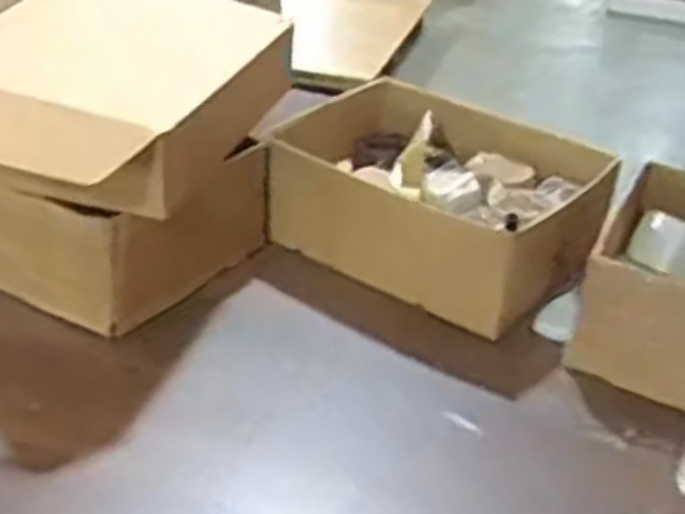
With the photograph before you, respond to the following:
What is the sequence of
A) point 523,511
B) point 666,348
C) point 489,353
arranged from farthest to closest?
1. point 489,353
2. point 666,348
3. point 523,511

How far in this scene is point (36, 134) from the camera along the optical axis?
34.93 inches

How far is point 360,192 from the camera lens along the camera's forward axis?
1039mm

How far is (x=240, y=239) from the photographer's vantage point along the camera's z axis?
1071 millimetres

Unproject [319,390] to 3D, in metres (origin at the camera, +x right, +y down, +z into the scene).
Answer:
(-0.020, 0.119, 0.914)

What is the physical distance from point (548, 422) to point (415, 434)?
0.385ft

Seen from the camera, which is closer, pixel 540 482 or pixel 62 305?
pixel 540 482

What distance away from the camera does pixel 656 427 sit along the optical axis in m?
0.907

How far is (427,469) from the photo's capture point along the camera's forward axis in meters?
0.841

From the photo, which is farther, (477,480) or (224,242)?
(224,242)

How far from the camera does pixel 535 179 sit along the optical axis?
115.2cm

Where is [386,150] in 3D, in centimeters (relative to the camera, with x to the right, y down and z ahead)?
(5.2, -12.7, 123.6)

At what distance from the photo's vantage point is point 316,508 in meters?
0.813

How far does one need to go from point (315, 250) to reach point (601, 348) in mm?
311

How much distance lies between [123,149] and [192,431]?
9.61 inches

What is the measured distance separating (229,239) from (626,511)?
0.465m

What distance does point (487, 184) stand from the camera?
1.101 m

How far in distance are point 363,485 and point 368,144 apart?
1.707ft

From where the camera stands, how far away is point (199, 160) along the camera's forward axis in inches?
36.94

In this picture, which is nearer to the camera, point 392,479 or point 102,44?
point 392,479

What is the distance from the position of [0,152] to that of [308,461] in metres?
0.373

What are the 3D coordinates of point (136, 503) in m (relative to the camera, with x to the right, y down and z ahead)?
(-0.157, 0.187, 0.782)

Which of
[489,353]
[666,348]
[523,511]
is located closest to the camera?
[523,511]
